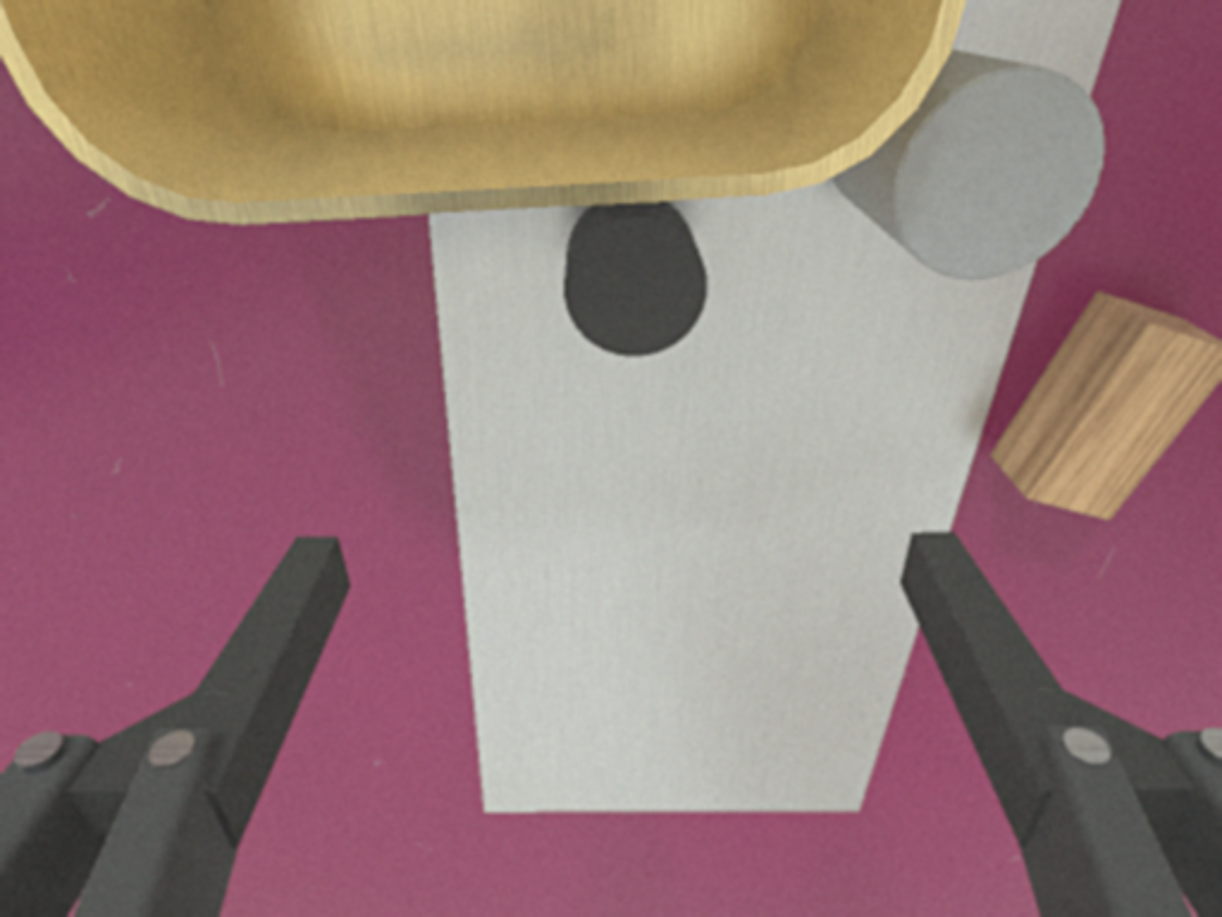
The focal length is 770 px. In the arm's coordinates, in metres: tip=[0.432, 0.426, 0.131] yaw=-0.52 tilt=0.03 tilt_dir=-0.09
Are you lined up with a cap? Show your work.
Cap: pixel (633, 278)
Where the gripper would land: (608, 294)
Error right in the picture ~ 0.008 m
Error up in the picture ~ 0.004 m
Picture right, in the arm's axes = (cos(yaw), sin(yaw)) = (cos(-0.52), sin(-0.52)) = (0.868, -0.497)
Picture up, in the arm's axes = (-sin(yaw), cos(yaw)) = (0.497, 0.868)
Move = error right * picture right + error up * picture up = 0.008 * (0.868, -0.497) + 0.004 * (0.497, 0.868) = (0.009, -0.001) m
Target = tip + move = (0.432, 0.426) + (0.009, -0.001) = (0.441, 0.425) m
Length of the move = sqrt(0.009**2 + (-0.001)**2) = 0.009 m
Lined up (within 0.02 m)? 0.009 < 0.02, so yes
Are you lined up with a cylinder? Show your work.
Cylinder: pixel (984, 168)
Where the gripper would land: (608, 294)
Error right in the picture ~ 0.089 m
Error up in the picture ~ 0.040 m
Picture right, in the arm's axes = (cos(yaw), sin(yaw)) = (cos(-0.52), sin(-0.52)) = (0.868, -0.497)
Picture up, in the arm's axes = (-sin(yaw), cos(yaw)) = (0.497, 0.868)
Move = error right * picture right + error up * picture up = 0.089 * (0.868, -0.497) + 0.040 * (0.497, 0.868) = (0.097, -0.010) m
Target = tip + move = (0.432, 0.426) + (0.097, -0.010) = (0.529, 0.416) m
Length of the move = sqrt(0.097**2 + (-0.010)**2) = 0.098 m
Lined up (within 0.02 m)? 0.098 >= 0.02, so no
